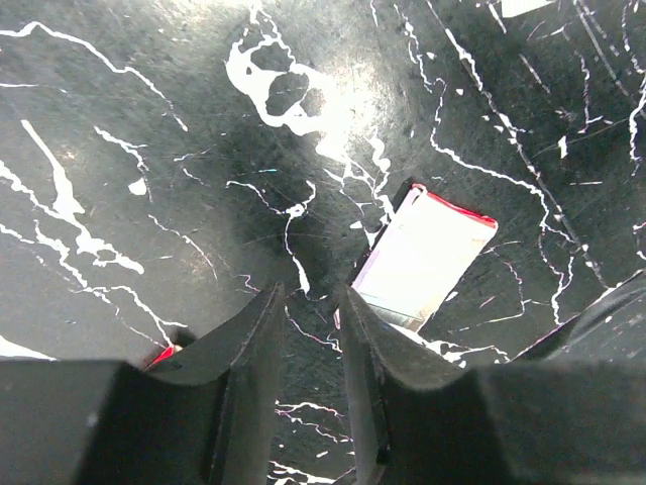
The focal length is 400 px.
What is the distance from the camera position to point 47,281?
0.15m

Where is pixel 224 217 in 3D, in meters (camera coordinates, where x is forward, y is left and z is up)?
(0.151, 0.035, 0.011)

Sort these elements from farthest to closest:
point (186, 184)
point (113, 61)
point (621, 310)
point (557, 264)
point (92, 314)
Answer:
point (621, 310) > point (557, 264) > point (92, 314) > point (186, 184) > point (113, 61)

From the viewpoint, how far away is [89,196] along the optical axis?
5.54 inches

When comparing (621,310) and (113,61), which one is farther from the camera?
(621,310)

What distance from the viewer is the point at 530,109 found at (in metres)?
0.15

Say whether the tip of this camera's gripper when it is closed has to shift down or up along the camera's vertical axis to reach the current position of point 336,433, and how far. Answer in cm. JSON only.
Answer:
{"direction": "down", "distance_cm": 8.9}

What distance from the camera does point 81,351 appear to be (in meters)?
0.17

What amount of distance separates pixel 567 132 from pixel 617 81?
0.076 feet

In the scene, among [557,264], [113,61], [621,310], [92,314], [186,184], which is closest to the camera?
[113,61]

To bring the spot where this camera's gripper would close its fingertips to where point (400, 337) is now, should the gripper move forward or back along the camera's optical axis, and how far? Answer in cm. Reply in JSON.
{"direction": "back", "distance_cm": 5.6}

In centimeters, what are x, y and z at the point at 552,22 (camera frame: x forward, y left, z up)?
(13.3, -8.1, 7.6)

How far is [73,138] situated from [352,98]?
9.5 centimetres

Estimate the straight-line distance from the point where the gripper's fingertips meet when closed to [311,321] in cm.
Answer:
3.6

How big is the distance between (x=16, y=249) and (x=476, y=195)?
7.08 inches

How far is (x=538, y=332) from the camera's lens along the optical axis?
20.6 cm

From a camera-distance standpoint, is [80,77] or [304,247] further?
[304,247]

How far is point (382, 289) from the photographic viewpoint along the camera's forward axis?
0.17m

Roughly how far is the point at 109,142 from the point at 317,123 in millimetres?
71

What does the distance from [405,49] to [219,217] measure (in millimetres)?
89

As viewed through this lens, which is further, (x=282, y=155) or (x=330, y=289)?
(x=330, y=289)

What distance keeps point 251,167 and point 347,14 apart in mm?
59

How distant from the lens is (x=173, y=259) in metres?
0.16

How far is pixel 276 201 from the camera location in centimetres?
15.1

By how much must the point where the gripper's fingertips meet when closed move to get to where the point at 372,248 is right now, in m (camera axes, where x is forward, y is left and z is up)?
(0.017, -0.026, 0.017)

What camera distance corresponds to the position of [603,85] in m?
0.15

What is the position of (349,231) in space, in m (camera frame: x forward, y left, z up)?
(0.162, -0.014, 0.006)
